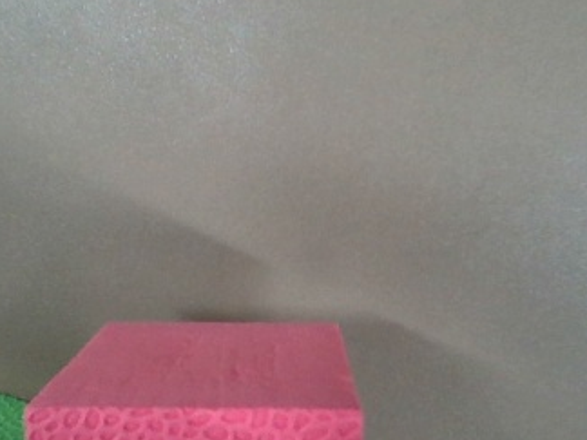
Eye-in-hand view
Question: closer to camera: pixel [377, 104] or pixel [118, 353]?
Answer: Pixel [118, 353].

Question: Guess how far pixel [363, 22] is from the lens. Report lengths in inches. No need to be exact.
Answer: 8 inches.

Question: ok so pixel [274, 60] and pixel [151, 341], which one is further away from the camera in this shot
Answer: Pixel [274, 60].

Question: How far off is pixel [48, 28] from whoever took this picture, in inches? No need to be exact.
Answer: 8 inches.

